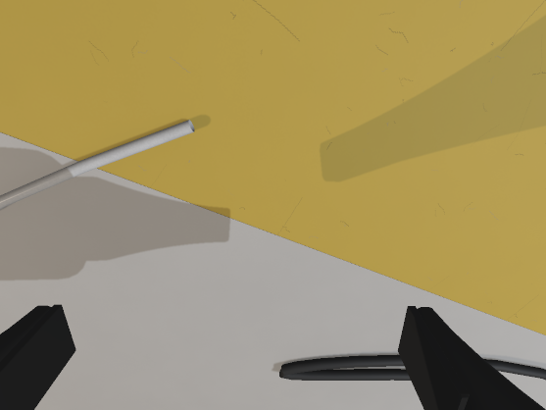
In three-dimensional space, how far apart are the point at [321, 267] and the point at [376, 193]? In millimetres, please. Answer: 48 millimetres
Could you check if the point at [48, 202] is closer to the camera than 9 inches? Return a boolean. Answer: true
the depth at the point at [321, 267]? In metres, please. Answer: 0.166 metres
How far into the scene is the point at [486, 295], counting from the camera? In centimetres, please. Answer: 18.2 centimetres
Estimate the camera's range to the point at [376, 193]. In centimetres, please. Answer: 14.6 centimetres
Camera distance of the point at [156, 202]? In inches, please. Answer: 5.6 inches
